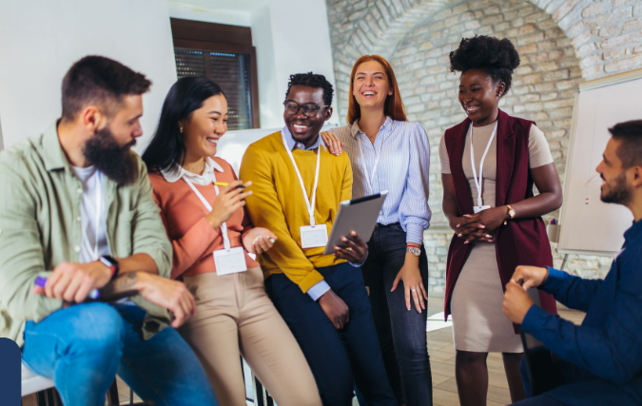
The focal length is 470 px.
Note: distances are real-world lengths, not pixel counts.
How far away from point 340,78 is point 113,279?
14.1 feet

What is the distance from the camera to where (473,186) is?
6.77 feet

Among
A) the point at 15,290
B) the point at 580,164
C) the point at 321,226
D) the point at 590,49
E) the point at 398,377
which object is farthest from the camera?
the point at 590,49

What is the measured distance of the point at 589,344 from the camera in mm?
1237

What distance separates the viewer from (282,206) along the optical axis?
5.93 feet

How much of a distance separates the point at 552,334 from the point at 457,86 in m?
4.54

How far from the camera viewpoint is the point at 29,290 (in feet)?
3.45

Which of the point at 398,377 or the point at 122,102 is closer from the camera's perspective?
the point at 122,102

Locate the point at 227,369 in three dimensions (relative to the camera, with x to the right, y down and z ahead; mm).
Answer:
(-292, 521, 1471)

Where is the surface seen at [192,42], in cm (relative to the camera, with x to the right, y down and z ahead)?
(-113, -142, 414)

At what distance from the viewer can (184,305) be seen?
1232mm

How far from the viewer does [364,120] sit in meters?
2.23

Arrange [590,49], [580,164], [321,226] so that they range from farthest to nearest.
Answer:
1. [590,49]
2. [580,164]
3. [321,226]

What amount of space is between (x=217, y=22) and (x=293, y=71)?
2.66ft

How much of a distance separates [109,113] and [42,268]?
40cm

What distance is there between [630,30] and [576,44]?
39 cm

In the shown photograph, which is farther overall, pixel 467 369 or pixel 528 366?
pixel 467 369

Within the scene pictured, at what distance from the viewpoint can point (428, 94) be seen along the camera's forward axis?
18.3 ft

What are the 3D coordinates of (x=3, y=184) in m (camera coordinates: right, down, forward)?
(-0.72, -0.04, 1.06)

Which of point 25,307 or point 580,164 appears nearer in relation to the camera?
point 25,307

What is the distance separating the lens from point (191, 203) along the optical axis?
1508 millimetres

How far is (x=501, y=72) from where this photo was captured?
6.73 ft

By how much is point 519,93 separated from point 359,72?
3.39 m
